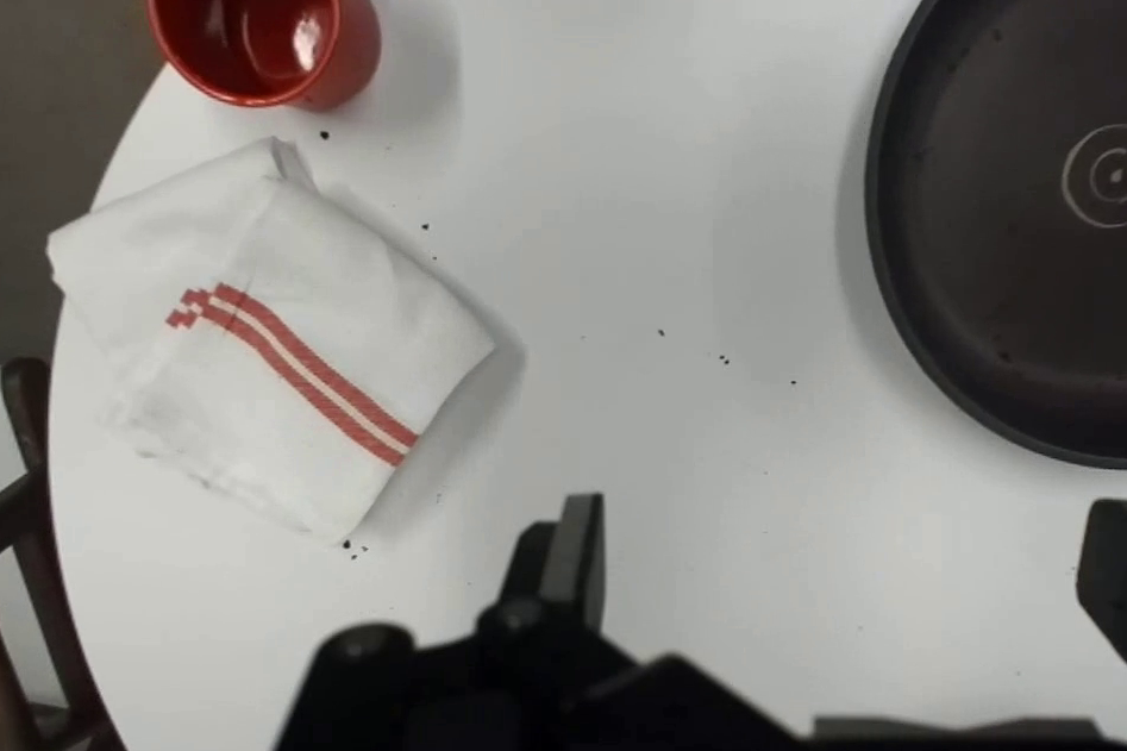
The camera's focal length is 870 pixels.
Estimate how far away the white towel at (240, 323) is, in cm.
50.4
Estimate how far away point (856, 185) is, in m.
0.498
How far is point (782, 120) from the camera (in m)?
0.490
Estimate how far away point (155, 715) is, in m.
0.580
